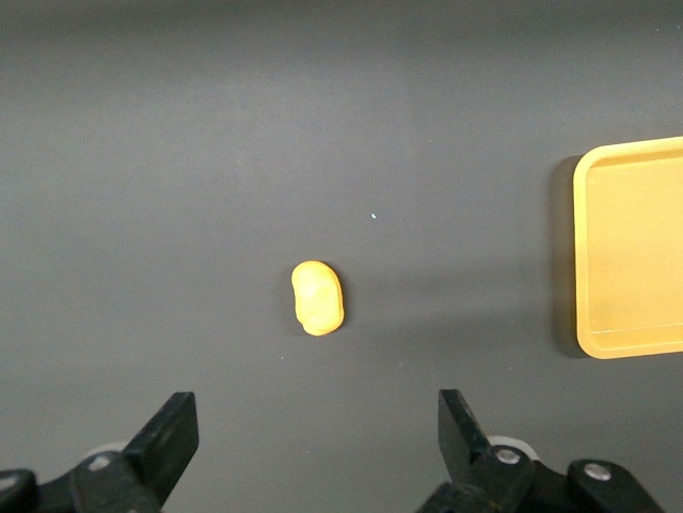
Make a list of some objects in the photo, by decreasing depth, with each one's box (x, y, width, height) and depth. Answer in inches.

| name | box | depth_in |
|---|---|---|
| yellow plastic tray | [574, 137, 109, 221] | 19.7 |
| yellow oval object | [291, 261, 53, 75] | 19.4 |

